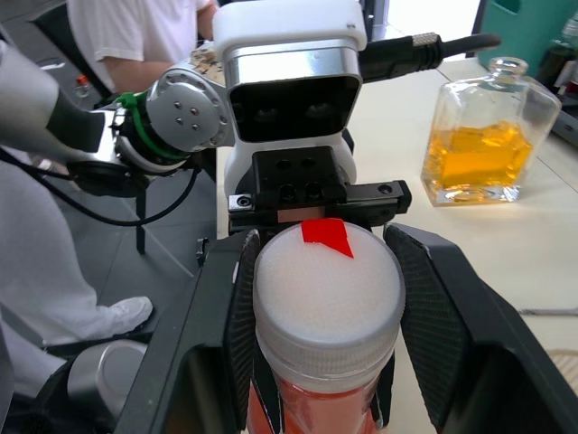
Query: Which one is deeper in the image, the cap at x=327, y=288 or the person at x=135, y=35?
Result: Looks like the person.
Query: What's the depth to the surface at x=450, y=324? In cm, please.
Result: Somewhere near 6.3 cm.
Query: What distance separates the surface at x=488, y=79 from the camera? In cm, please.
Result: It's 31.4 cm away.
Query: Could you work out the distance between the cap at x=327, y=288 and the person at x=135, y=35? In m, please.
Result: Looks like 0.942 m.
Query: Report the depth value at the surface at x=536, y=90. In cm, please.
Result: Roughly 29.4 cm from the viewpoint.
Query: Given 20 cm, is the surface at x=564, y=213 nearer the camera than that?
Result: No
